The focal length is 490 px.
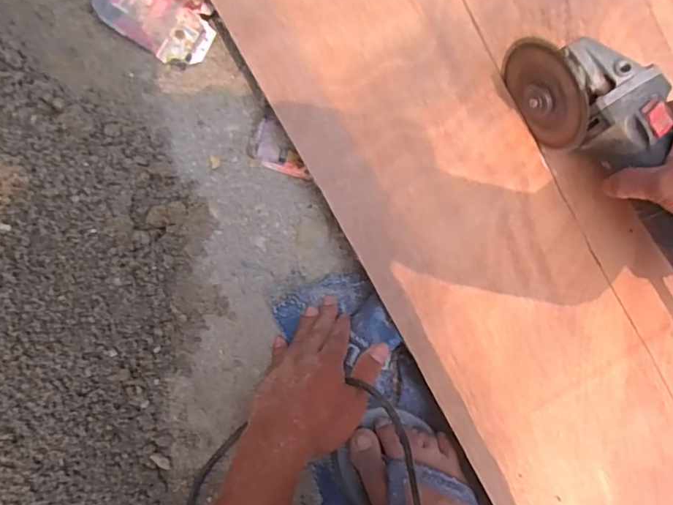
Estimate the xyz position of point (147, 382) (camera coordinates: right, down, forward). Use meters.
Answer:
(-0.178, 0.122, 0.448)

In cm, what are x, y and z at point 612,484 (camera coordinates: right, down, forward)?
(26.9, 22.6, 46.8)

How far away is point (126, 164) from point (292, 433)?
0.292 m

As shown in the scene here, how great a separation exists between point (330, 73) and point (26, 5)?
275 mm

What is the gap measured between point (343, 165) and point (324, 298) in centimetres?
12.8

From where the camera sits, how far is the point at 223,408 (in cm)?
44.9

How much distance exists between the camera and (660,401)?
1.568 feet

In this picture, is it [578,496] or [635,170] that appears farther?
[578,496]

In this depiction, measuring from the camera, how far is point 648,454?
473 mm

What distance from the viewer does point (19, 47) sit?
1.432 feet

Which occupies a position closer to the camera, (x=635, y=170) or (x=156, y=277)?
(x=635, y=170)

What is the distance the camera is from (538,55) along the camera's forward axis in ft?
1.441

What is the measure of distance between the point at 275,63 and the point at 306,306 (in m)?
0.225

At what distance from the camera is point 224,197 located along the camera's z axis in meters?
0.483

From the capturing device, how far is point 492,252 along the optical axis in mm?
474

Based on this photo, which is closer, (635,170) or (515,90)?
(635,170)

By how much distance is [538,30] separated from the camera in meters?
0.475

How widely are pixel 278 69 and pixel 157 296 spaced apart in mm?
238

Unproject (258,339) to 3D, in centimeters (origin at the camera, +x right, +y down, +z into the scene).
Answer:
(-7.6, 8.5, 47.1)

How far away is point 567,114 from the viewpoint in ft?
1.444

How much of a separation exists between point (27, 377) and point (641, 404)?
555 millimetres
